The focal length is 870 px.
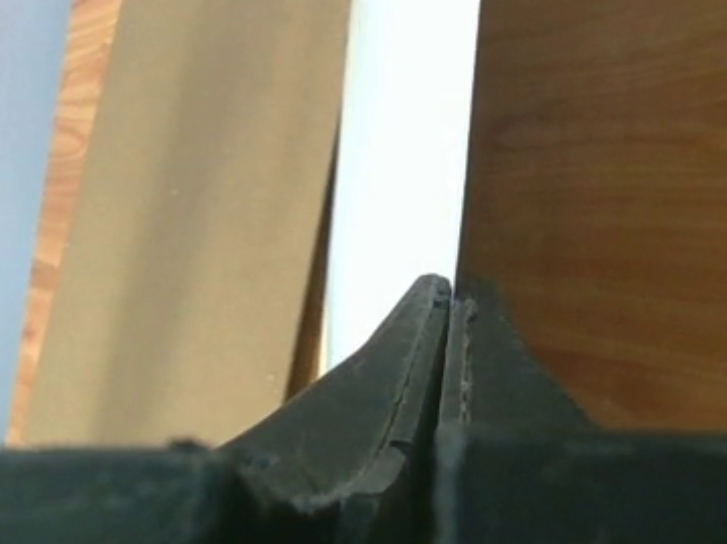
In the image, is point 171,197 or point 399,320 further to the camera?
point 171,197

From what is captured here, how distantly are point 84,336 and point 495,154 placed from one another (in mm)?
374

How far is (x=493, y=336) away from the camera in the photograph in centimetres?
11.1

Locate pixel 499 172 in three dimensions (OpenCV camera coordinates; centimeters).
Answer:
(5.8, -4.2, 36.3)

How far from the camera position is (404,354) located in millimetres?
105

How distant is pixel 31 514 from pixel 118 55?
26.56 inches

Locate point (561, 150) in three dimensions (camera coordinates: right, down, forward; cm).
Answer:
(7.9, -4.8, 33.7)

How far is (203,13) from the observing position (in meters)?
0.58

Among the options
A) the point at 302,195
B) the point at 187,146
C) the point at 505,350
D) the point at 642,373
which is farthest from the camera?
the point at 187,146

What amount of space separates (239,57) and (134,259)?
0.15 m

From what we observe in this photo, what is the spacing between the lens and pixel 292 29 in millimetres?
490

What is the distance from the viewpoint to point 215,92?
1.797 feet

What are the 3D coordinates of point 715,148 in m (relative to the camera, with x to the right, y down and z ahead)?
(0.121, -0.042, 0.283)

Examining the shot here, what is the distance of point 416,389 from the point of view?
0.10 m

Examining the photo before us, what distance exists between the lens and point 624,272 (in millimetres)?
310

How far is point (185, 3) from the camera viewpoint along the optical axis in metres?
0.60

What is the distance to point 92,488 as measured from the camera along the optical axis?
0.118 feet

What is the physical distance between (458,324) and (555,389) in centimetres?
2.5

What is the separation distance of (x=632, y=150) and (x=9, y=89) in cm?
71.8

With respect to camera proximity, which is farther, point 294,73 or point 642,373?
point 294,73

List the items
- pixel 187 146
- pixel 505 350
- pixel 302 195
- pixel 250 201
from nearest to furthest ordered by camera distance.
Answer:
pixel 505 350 < pixel 302 195 < pixel 250 201 < pixel 187 146

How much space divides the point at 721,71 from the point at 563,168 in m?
0.07

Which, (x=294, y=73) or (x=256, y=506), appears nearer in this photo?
(x=256, y=506)
